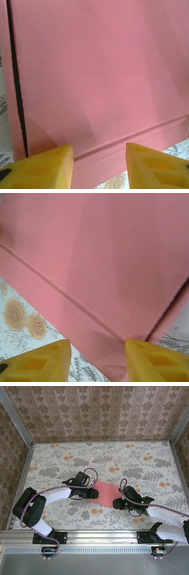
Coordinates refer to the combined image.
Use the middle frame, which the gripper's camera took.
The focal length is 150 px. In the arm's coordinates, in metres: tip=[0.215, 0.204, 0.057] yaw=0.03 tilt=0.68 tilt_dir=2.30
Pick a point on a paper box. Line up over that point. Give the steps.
Paper box: at (118, 252)
Where the gripper would land: (107, 339)
Offset right in the picture: about 0.010 m
Offset up in the picture: about 0.060 m
Picture right, in the arm's axes = (cos(yaw), sin(yaw)) = (cos(0.03), sin(0.03)) = (1.000, 0.030)
Picture up, in the arm's axes = (-sin(yaw), cos(yaw)) = (-0.030, 1.000)
Move = offset right * picture right + offset up * picture up = 0.010 * (1.000, 0.030) + 0.060 * (-0.030, 1.000) = (0.008, 0.060) m
New position = tip + move = (0.215, 0.204) + (0.008, 0.060) = (0.223, 0.264) m
Length of the move = sqrt(0.008^2 + 0.060^2) = 0.061 m
Already lined up (within 0.02 m)? 0.061 >= 0.02, so no
